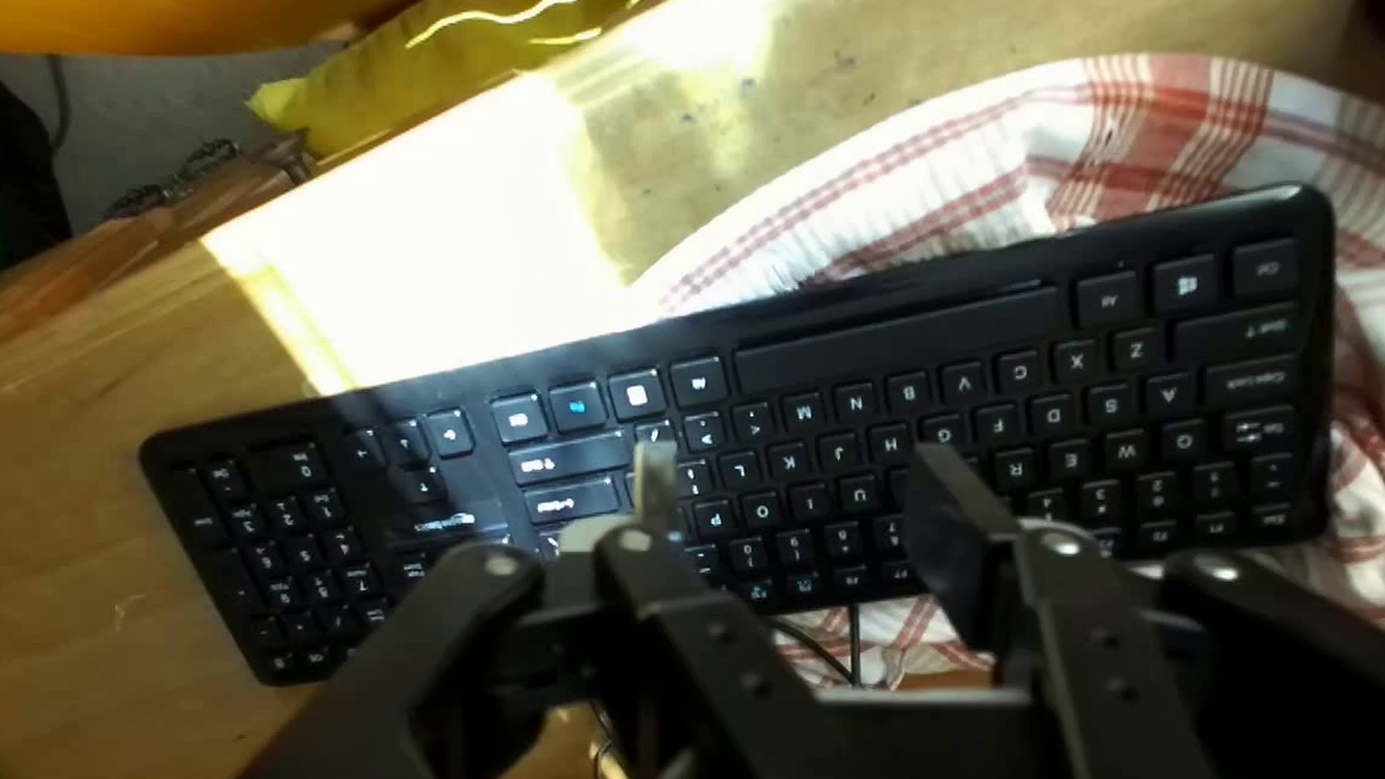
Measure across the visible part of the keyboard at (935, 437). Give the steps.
Physical size ≈ 45.0 cm
Endpoints: (210, 592), (1331, 354)
Size in the image = √((1331 − 210)² + (592 − 354)²) = 1146 px
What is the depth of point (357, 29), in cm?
58.2
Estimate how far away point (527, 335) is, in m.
0.350
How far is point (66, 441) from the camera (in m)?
0.384
